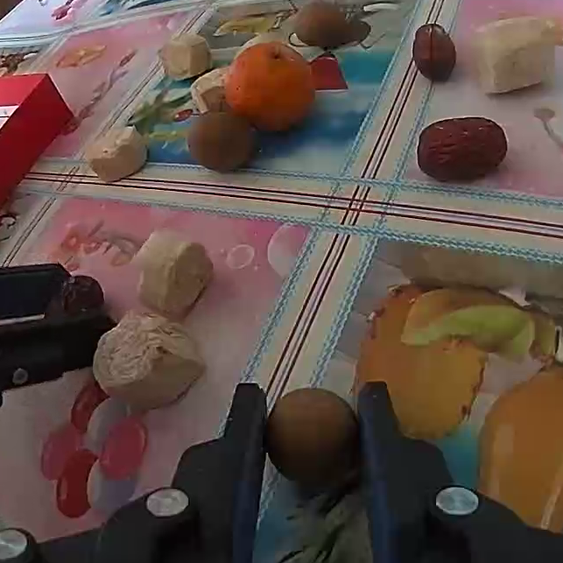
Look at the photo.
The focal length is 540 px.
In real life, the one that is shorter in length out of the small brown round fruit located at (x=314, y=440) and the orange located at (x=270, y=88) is the small brown round fruit.
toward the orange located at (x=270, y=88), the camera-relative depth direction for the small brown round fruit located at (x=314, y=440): farther
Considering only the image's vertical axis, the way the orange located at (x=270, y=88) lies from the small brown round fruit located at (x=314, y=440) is up.
